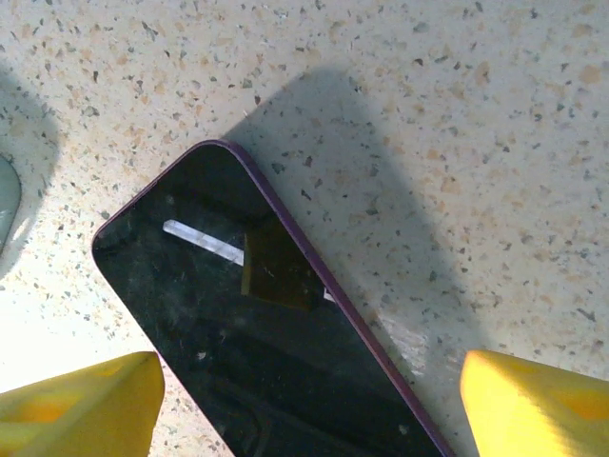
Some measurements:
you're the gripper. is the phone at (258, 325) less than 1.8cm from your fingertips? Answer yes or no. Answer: No
